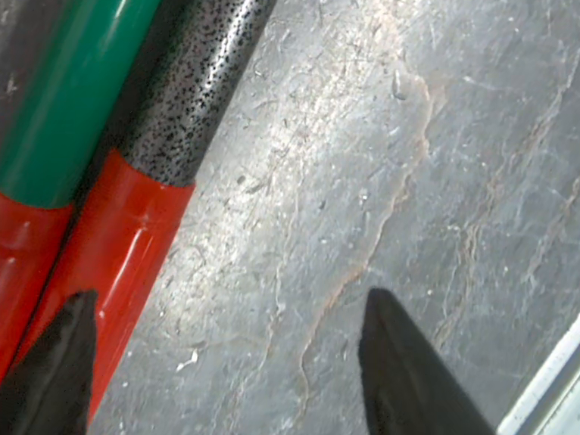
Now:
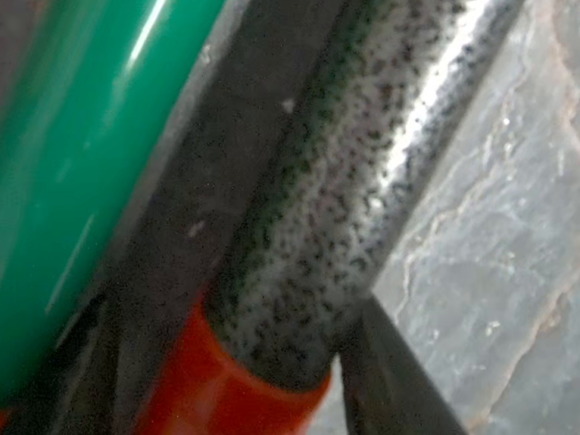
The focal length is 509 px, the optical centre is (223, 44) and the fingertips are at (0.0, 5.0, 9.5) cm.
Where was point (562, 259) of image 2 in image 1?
[405, 151]
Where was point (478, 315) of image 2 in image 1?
[352, 191]
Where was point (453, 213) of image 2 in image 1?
[327, 119]
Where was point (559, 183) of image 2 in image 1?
[397, 98]
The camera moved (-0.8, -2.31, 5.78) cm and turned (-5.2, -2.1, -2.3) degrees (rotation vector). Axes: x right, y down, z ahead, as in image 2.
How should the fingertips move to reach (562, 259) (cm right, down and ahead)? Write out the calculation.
In image 1: (405, 151)
Lens distortion: small
Corrected for the turn = (405, 151) rotated by (5.2, 2.1, 2.3) degrees = (420, 112)
Shift in y = 112 - 259 = -147 px
Pixels from centre = 112 - 44 = 68 px
Depth = (focal length * move down - pixels from centre * move ahead) / shift = (509 * (-2.31) - 68 * 5.78) / (-147) = (-1175.79 - 393.04) / (-147) = -1568.83 / (-147) = 10.7 cm
Right of the camera ~ 7.1 cm
Down from the camera ~ 4.3 cm
From the fingertips = (right, down, depth) - fingertips = (7.1, 4.3, 10.7) - (0.0, 5.0, 9.5) = (7.1, -0.7, 1.2) cm
Between the fingers? no
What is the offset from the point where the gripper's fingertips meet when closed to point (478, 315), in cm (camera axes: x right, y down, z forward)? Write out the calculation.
In image 1: (352, 191)
Lens distortion: small
Corrected for the turn = (352, 191) rotated by (5.2, 2.1, 2.3) degrees = (364, 149)
Shift in y = 149 - 315 = -166 px
Pixels from centre = 149 - 44 = 105 px
Depth = (focal length * move down - pixels from centre * move ahead) / shift = (509 * (-2.31) - 105 * 5.78) / (-166) = (-1175.79 - 606.9) / (-166) = -1782.69 / (-166) = 10.7 cm
Right of the camera ~ 5.3 cm
Down from the camera ~ 5.3 cm
From the fingertips = (right, down, depth) - fingertips = (5.3, 5.3, 10.7) - (0.0, 5.0, 9.5) = (5.3, 0.3, 1.2) cm
Between the fingers? no
